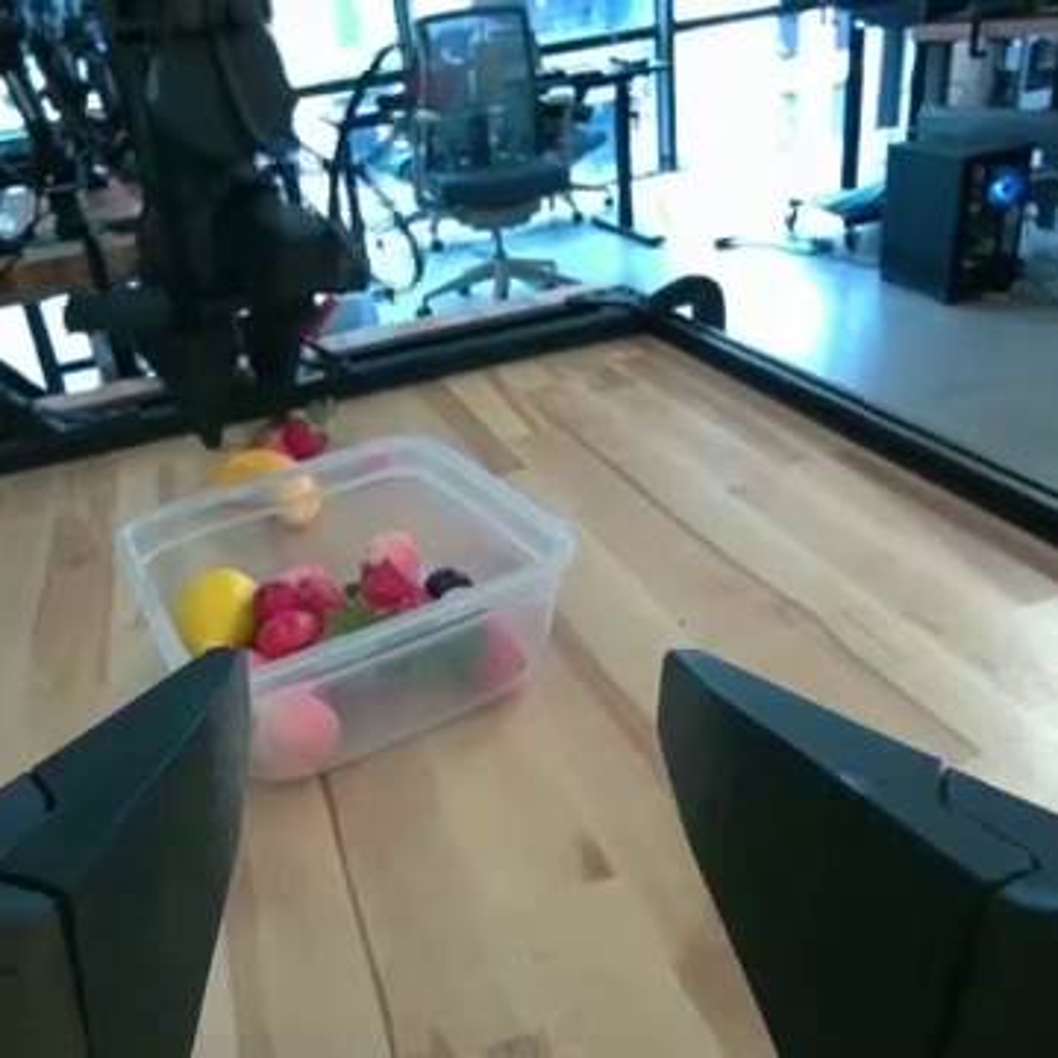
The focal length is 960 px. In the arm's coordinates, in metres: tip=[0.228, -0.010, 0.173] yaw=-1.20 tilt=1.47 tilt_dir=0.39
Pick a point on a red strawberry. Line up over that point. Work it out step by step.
Red strawberry: pixel (389, 589)
Where the gripper would land: below the picture
Gap right in the picture ~ -0.035 m
Gap up in the picture ~ 0.269 m
Picture right, in the arm's axes = (cos(yaw), sin(yaw)) = (cos(-1.20), sin(-1.20)) = (0.362, -0.932)
Picture up, in the arm's axes = (-sin(yaw), cos(yaw)) = (0.932, 0.362)
Move = gap right * picture right + gap up * picture up = -0.035 * (0.362, -0.932) + 0.269 * (0.932, 0.362) = (0.238, 0.130) m
New position = tip + move = (0.228, -0.010) + (0.238, 0.130) = (0.466, 0.120) m
Distance to move = sqrt(0.238**2 + 0.130**2) = 0.271 m
Lined up to begin with (within 0.02 m)? 0.271 >= 0.02, so no
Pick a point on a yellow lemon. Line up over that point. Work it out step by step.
Yellow lemon: pixel (213, 603)
Where the gripper would land: below the picture
Gap right in the picture ~ -0.115 m
Gap up in the picture ~ 0.281 m
Picture right, in the arm's axes = (cos(yaw), sin(yaw)) = (cos(-1.20), sin(-1.20)) = (0.362, -0.932)
Picture up, in the arm's axes = (-sin(yaw), cos(yaw)) = (0.932, 0.362)
Move = gap right * picture right + gap up * picture up = -0.115 * (0.362, -0.932) + 0.281 * (0.932, 0.362) = (0.220, 0.209) m
New position = tip + move = (0.228, -0.010) + (0.220, 0.209) = (0.448, 0.199) m
Distance to move = sqrt(0.220**2 + 0.209**2) = 0.303 m
Lined up to begin with (within 0.02 m)? 0.303 >= 0.02, so no
